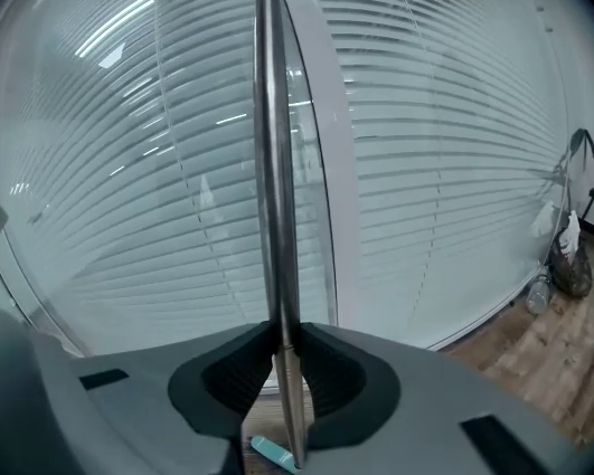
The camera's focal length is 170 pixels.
Tell me how far into the scene the spot at [380, 219] sits, measured from the camera.
Answer:
192mm
How far do you reckon the spot at [243, 382] is from the metal handle located at [271, 173]?
Answer:
119mm
Let me know the depth of the metal handle located at [271, 173].
Answer:
86mm
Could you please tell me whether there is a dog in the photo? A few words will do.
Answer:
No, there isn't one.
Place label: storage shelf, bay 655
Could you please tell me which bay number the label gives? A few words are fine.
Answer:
Bay 655
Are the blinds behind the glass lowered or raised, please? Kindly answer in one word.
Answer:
Lowered
How far off is the spot at [337, 154] from whoever took this picture?
Answer:
154mm
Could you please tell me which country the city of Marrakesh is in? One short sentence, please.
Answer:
Marrakesh is in Morocco.
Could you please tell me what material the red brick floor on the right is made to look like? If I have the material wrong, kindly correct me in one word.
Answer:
Wood
